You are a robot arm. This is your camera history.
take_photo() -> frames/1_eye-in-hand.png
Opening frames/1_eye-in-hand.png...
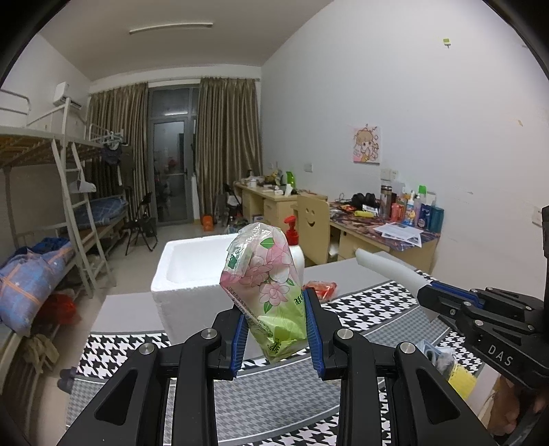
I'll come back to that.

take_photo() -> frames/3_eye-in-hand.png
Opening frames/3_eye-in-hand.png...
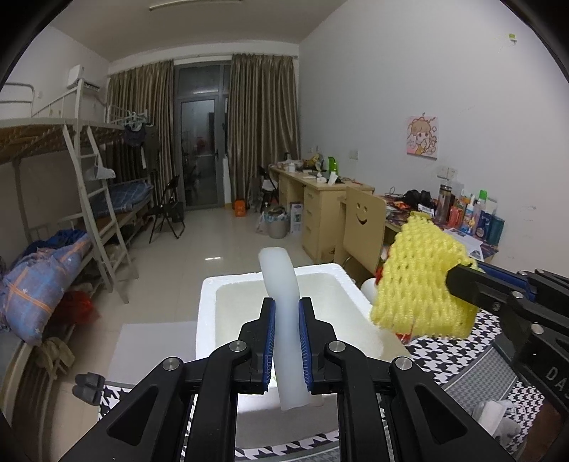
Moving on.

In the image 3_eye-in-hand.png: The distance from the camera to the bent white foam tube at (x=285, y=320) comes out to 0.13 metres.
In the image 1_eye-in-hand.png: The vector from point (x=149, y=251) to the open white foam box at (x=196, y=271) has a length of 2.64 metres.
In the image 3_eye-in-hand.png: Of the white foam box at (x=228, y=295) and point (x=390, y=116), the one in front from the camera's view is the white foam box at (x=228, y=295).
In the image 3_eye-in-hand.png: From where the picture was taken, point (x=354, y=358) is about 0.07 metres away.
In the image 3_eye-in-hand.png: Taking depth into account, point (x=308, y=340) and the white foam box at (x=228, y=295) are 0.19 metres apart.
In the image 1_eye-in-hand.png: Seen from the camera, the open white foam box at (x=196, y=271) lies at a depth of 0.38 metres.
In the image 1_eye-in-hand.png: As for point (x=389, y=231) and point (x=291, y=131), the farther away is point (x=291, y=131).
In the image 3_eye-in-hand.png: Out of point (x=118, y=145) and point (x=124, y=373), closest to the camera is point (x=124, y=373).
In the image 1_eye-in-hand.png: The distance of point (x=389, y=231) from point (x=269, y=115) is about 3.09 metres.
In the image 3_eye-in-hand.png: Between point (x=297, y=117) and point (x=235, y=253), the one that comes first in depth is point (x=235, y=253).
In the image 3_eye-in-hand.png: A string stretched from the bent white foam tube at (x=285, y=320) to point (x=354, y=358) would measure 0.06 metres.
